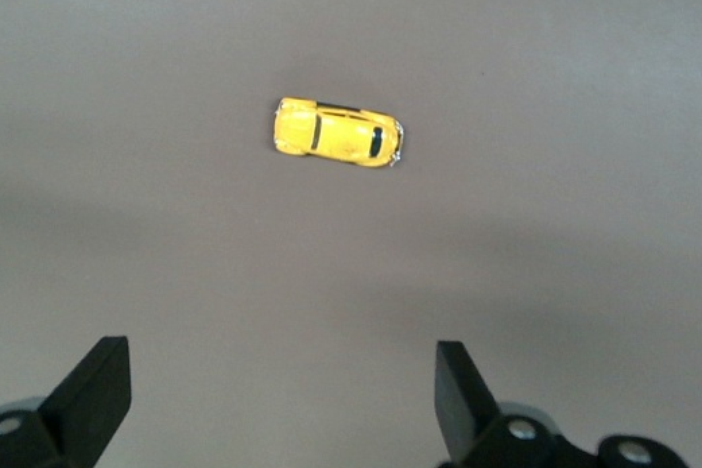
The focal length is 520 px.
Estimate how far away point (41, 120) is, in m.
0.470
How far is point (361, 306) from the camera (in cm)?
48.9
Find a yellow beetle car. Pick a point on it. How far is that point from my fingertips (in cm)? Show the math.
Where the fingertips would meet: at (287, 351), depth ≈ 16.4 cm
Yellow beetle car: at (340, 132), depth ≈ 42.2 cm
Forward = object depth − fingertip depth = 42.2 − 16.4 = 25.8 cm
Right of the fingertips ≈ 2.6 cm
Down from the fingertips ≈ -8.3 cm
Straight-line distance = √(forward² + right² + down²) = √(25.8² + 2.6² + (-8.3)²) = 27.2 cm
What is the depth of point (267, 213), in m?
0.477
